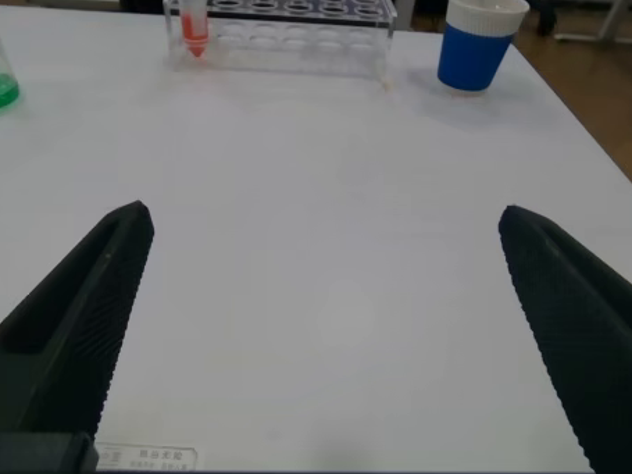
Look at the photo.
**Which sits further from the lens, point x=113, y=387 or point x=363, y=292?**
I'd go with point x=363, y=292.

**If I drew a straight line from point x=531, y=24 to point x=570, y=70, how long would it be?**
0.717 m

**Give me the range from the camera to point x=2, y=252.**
Somewhere near 0.287 m.

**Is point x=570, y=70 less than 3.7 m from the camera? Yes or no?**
Yes

